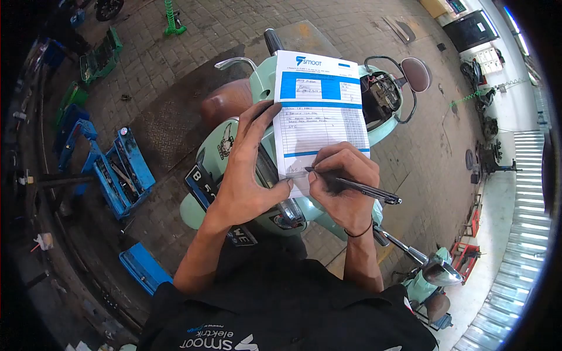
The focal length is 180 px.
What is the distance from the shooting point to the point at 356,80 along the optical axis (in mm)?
254

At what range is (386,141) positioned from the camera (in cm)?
164.6

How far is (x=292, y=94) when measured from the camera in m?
0.241

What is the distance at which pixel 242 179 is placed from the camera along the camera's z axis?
8.28 inches

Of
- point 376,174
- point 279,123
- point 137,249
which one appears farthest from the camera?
point 137,249

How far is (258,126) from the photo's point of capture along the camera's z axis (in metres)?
0.217

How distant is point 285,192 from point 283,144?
67mm

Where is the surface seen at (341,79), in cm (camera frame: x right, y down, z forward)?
(9.7, -15.0, 24.8)

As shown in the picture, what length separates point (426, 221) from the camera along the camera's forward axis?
6.133 feet

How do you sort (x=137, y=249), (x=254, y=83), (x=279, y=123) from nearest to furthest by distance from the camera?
(x=279, y=123) → (x=254, y=83) → (x=137, y=249)

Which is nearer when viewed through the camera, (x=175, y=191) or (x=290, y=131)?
(x=290, y=131)

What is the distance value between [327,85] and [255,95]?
14.6 centimetres

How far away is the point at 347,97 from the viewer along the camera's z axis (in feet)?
0.844

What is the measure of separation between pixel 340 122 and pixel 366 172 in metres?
0.101

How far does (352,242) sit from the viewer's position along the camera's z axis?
26.6cm

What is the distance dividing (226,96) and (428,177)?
2561 mm

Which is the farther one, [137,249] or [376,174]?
[137,249]

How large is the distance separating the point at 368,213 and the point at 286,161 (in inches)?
5.44

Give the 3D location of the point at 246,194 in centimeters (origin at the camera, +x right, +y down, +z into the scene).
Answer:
(-3.9, 2.5, 21.2)

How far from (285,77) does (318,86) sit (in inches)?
2.24

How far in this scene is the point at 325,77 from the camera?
0.798ft

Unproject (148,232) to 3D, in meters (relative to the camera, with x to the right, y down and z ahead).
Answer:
(-1.080, 0.487, 1.144)

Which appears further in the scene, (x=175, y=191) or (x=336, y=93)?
(x=175, y=191)
